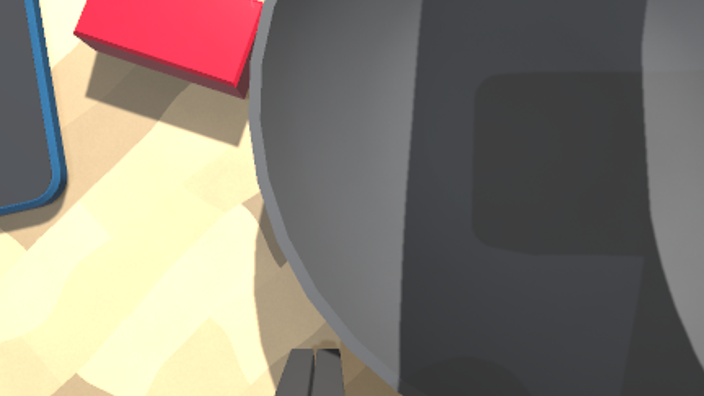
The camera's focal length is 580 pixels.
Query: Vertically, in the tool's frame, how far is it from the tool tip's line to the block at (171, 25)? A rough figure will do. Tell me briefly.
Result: Just 4 in up.
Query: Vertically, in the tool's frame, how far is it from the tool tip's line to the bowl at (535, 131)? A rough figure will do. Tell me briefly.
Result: Just 2 in up.
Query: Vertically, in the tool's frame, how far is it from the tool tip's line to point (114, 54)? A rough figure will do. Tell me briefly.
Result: Just 3 in up.
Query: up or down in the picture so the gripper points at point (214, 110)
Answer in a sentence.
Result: The gripper should go up.
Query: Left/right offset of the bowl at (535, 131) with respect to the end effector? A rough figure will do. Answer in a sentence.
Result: It comes to 3 in to the right.
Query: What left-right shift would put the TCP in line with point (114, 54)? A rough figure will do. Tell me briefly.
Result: From here, 3 in to the left.
